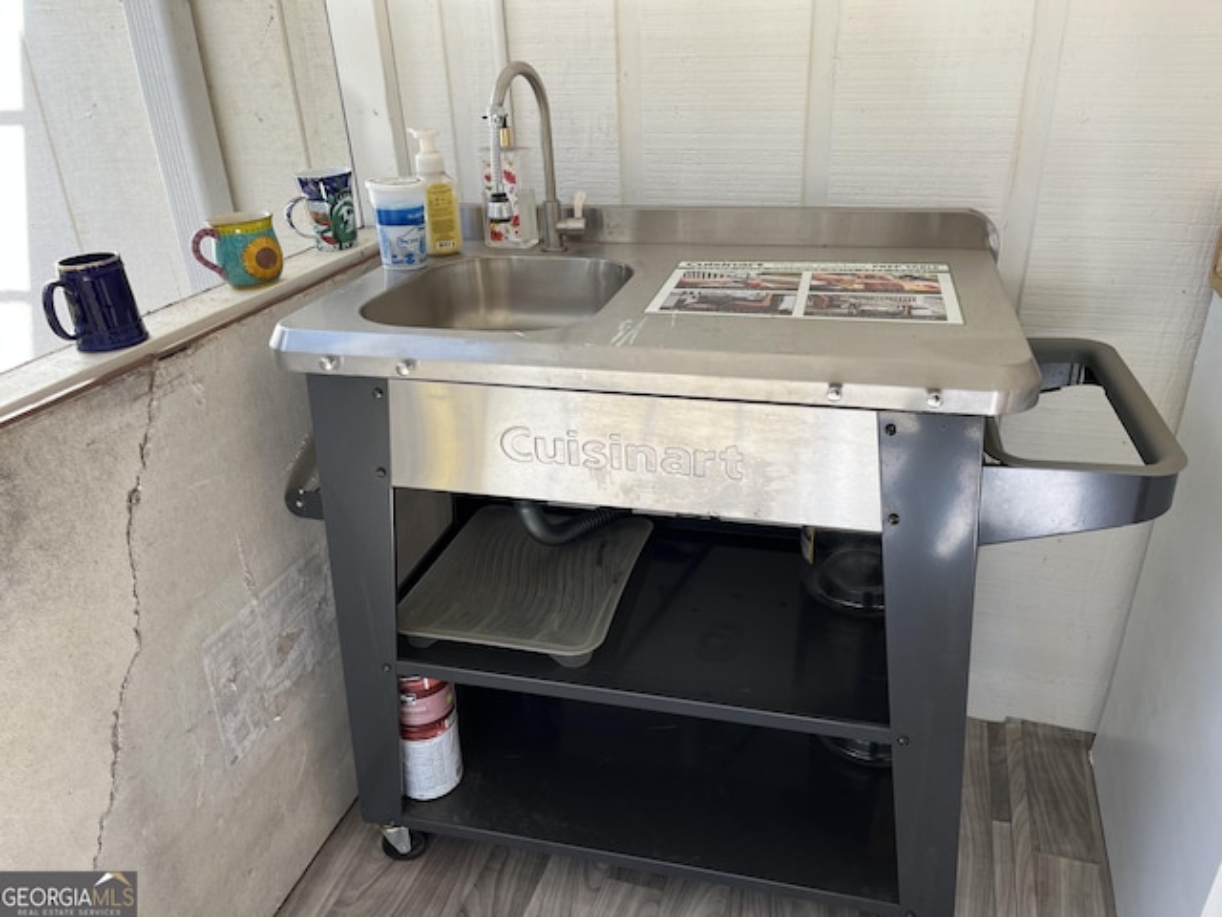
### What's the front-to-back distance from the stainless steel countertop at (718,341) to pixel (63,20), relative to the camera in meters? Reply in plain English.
The offset in depth of pixel (63,20) relative to the stainless steel countertop at (718,341) is 0.79m.

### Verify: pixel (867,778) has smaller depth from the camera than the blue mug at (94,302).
No.

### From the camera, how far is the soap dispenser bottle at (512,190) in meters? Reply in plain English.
From the lens, the soap dispenser bottle at (512,190) is about 1.75m away.

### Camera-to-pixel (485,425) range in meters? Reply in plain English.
From where the picture was taken, pixel (485,425) is about 1.43m away.

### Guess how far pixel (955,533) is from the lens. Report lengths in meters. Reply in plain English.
The z-distance from the camera to pixel (955,533) is 1.36m.

